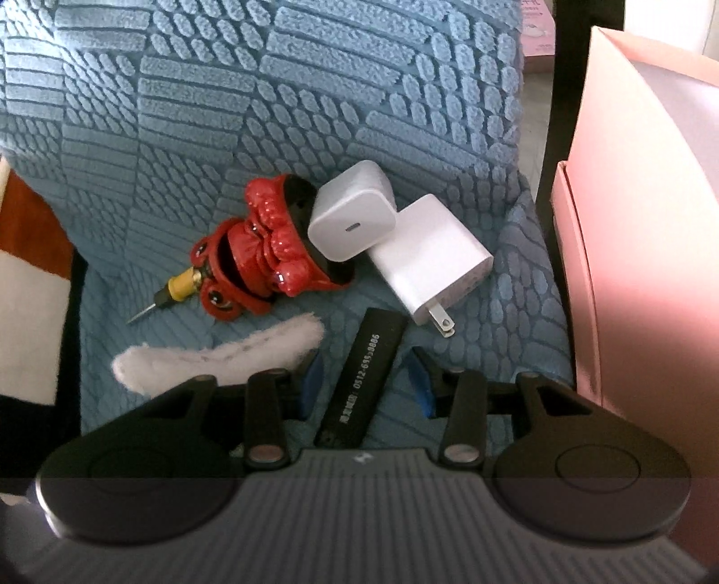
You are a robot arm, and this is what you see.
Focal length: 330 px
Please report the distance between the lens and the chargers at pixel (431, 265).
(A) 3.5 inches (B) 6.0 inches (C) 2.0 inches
B
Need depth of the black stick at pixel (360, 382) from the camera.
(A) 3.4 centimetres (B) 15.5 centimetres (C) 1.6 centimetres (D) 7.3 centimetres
B
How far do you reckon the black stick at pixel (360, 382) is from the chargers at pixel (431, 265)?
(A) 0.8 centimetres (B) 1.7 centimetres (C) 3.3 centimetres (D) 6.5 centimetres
D
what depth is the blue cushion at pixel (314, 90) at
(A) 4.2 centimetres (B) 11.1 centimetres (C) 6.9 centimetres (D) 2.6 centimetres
B
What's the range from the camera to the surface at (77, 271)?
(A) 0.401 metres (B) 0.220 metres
B
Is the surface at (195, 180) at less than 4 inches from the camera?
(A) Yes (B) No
B
